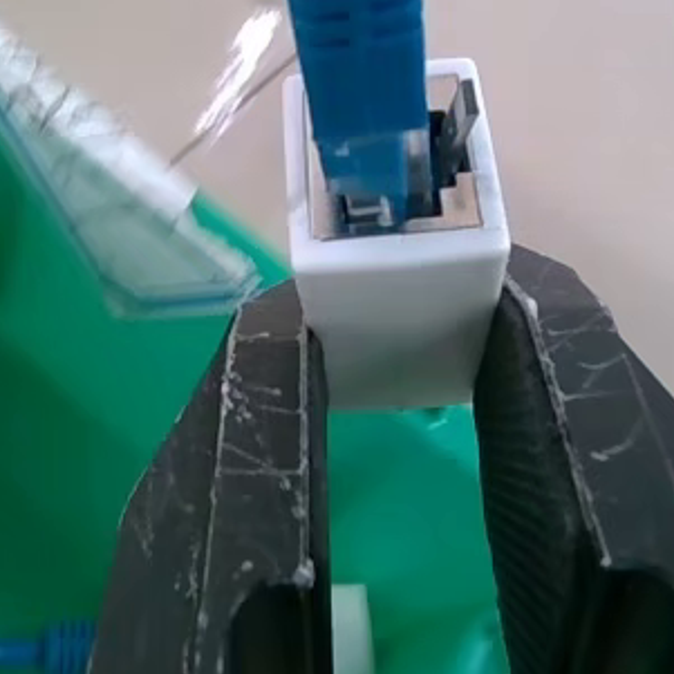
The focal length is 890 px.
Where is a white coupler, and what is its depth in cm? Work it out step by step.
Pixel: (399, 296)
Endpoints: (289, 249), (507, 225)
Size in the image = sqrt((507 - 289)^2 + (249 - 225)^2) = 219 px
Physical size: about 1.9 cm
Distance from the camera = focal length * physical size / size in the image = 890 * 1.9 / 219 = 7.7 cm
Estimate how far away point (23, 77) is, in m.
0.159
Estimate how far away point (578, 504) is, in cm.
6.1
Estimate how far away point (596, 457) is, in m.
0.063
